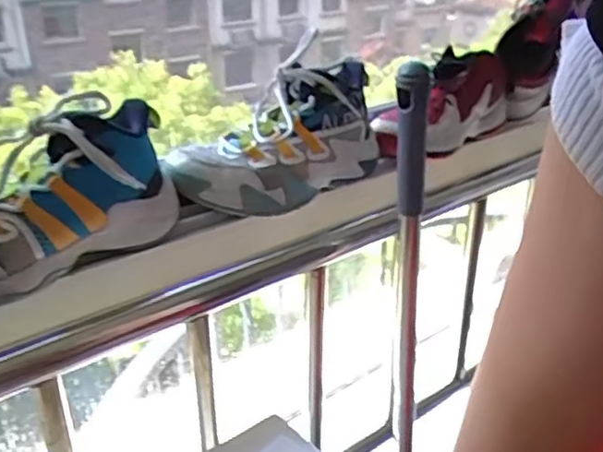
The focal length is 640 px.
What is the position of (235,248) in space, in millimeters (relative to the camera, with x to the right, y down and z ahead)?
(-65, 22, 623)

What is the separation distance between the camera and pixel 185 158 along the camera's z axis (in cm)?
58.6

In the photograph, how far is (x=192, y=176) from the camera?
1.906 ft

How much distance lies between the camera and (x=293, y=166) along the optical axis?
24.27 inches

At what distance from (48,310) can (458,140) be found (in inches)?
19.69

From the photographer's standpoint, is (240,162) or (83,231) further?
(240,162)

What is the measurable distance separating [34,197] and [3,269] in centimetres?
5.7

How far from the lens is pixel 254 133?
61.5cm

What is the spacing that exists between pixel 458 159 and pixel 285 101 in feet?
0.875

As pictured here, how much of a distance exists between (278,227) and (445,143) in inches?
9.70

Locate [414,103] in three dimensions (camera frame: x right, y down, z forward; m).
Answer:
(0.093, -0.101, 0.526)

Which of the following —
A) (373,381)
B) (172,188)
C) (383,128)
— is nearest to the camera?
(172,188)

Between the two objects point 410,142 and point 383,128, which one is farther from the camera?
point 383,128

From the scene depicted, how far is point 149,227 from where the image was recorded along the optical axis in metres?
0.549

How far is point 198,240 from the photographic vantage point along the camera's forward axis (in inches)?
23.25

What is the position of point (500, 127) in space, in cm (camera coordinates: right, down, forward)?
(26.1, -12.9, 83.4)

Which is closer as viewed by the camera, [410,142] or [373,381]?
[410,142]

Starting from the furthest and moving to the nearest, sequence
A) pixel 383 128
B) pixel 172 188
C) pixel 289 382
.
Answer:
pixel 289 382 > pixel 383 128 > pixel 172 188

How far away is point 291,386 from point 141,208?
1.936 feet

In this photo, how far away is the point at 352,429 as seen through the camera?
3.065 ft

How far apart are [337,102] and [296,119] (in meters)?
0.048

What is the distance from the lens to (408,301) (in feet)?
2.063

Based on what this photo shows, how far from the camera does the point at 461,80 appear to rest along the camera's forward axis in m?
0.752
